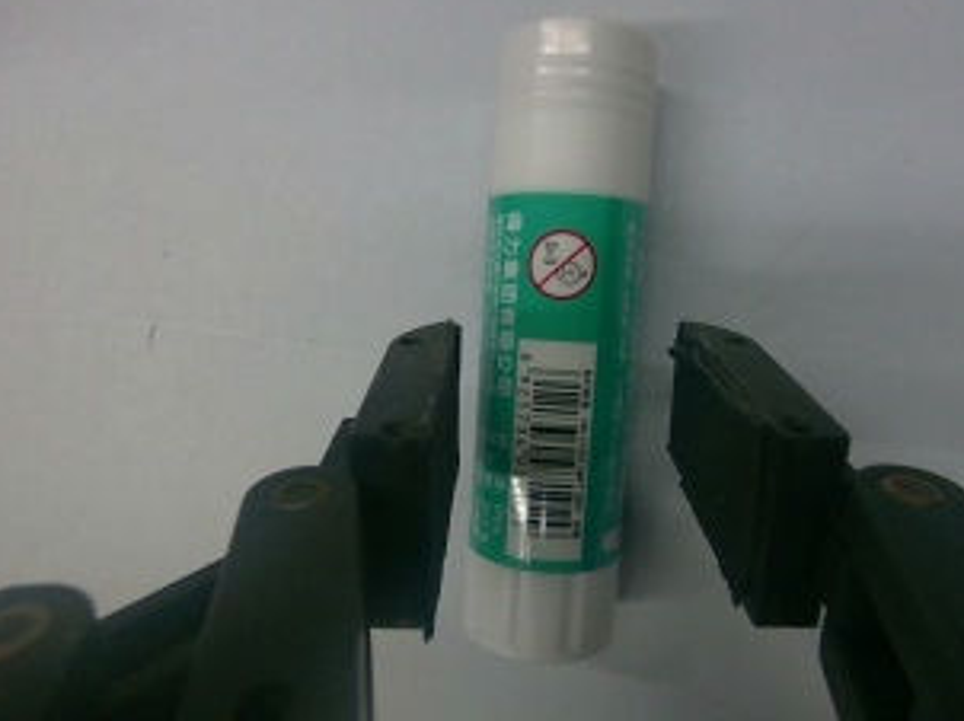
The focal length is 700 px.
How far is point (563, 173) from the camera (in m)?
0.102
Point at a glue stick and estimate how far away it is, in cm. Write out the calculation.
Position in the image: (557, 339)
Edge pixels: (537, 662), (583, 19)
Span in the image = √((583 − 537)² + (662 − 19)²) = 645 px
Actual span ≈ 9.7 cm
Distance = focal length × actual span ÷ span in the image = 700 × 9.7 ÷ 645 = 10.5 cm
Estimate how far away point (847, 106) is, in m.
0.111
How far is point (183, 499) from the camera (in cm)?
15.5
